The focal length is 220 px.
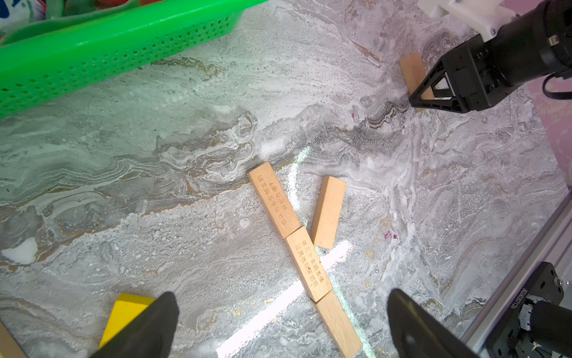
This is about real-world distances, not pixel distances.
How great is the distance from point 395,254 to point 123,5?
0.362 metres

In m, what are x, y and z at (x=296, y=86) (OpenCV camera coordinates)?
(0.013, -0.103, 0.258)

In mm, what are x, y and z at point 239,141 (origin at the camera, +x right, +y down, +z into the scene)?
(-50, -38, 232)

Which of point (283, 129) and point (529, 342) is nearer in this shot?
point (283, 129)

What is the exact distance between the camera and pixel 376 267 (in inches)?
11.09

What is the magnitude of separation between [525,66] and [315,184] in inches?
8.54

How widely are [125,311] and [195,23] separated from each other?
21.4 cm

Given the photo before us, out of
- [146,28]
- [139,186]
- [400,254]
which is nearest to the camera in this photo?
[146,28]

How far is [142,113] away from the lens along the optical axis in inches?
7.99

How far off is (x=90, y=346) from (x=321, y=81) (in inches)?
13.13

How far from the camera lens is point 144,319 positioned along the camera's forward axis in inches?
2.98

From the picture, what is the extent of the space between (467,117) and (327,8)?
0.276m

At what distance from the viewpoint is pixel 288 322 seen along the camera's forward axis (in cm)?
24.0

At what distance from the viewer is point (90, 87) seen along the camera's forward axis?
0.190m

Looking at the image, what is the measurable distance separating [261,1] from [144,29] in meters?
0.081

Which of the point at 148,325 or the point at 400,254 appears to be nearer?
the point at 148,325

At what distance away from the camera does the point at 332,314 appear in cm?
24.2

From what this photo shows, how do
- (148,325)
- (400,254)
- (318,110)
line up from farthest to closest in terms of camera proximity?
1. (400,254)
2. (318,110)
3. (148,325)

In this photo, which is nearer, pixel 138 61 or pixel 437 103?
pixel 138 61

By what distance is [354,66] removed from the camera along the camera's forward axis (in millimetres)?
287

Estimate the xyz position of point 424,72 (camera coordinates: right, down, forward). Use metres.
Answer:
(0.195, -0.140, 0.307)

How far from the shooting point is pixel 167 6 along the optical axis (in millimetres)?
124

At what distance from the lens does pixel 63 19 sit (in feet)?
0.455
